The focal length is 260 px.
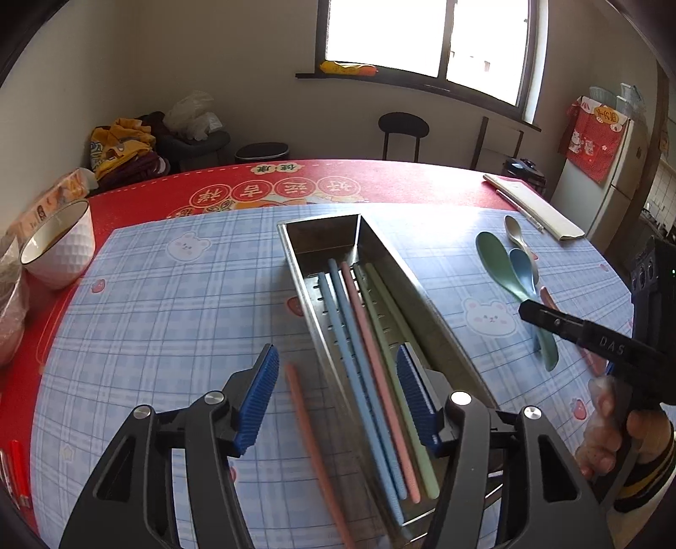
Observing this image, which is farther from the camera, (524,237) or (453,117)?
(453,117)

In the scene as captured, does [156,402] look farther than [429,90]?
No

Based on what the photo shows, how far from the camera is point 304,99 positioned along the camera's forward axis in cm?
95.6

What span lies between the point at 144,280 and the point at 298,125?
107.1 cm

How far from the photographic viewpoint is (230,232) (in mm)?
308

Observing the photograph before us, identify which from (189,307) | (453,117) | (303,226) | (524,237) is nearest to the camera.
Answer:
(189,307)

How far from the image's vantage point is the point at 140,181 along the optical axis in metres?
0.551

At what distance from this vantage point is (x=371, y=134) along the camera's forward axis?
1.121 m

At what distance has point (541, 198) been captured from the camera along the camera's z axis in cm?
52.4

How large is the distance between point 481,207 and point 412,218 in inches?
6.89

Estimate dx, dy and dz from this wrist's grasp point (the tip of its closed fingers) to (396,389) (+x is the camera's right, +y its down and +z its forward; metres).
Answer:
(0.046, 0.046, 0.048)

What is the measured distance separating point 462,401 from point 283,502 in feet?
0.433

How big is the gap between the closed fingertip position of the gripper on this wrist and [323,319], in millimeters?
93

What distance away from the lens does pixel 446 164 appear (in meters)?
1.288

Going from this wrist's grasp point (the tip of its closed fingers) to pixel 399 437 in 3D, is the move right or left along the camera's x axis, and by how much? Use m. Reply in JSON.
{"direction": "right", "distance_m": 0.042}

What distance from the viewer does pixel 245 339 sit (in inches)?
8.03

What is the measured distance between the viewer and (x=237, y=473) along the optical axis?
127mm

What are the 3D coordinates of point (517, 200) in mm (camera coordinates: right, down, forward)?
(397, -176, 448)

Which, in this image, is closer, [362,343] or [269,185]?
[362,343]

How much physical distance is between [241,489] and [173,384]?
0.319ft

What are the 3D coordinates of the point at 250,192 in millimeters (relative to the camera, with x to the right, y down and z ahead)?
(-139, -144, 392)

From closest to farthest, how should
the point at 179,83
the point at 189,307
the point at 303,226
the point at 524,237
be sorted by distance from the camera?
the point at 189,307 → the point at 303,226 → the point at 524,237 → the point at 179,83

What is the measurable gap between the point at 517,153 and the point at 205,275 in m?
1.861

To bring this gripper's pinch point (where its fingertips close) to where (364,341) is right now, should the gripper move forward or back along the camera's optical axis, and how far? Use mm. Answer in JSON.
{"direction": "forward", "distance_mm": 77}

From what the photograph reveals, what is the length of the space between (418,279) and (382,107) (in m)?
1.134

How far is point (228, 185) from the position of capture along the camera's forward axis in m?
0.412

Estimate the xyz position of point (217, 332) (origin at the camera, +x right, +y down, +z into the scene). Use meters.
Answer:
(-0.102, 0.045, 0.206)
